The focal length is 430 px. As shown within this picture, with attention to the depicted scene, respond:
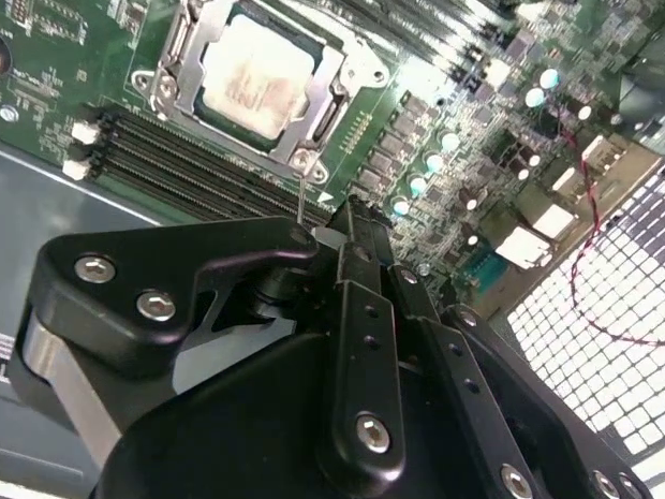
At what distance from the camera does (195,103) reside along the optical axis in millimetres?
195

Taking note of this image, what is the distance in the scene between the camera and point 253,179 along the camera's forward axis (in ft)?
0.72

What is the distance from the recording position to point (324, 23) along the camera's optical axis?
181 millimetres

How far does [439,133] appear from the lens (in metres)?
0.21

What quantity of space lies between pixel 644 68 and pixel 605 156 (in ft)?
0.13

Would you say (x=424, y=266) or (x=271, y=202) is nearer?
(x=271, y=202)

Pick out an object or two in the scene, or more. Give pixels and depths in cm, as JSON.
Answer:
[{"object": "metal cpu cover", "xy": [329, 99], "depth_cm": 19.3}]

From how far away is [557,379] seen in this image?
180 mm

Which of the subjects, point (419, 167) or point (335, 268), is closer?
point (335, 268)

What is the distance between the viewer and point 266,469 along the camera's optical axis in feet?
0.19

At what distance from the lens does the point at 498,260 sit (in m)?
0.24

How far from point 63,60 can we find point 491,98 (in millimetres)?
197

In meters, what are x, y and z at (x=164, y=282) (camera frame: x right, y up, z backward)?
(-0.029, -0.006, -0.074)

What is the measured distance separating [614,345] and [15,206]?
262 millimetres

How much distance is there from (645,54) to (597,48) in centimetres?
2.0

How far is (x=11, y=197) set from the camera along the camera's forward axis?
19.3cm

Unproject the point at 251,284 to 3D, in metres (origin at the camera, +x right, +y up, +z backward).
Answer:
(-0.020, -0.009, -0.106)

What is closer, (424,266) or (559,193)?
(559,193)
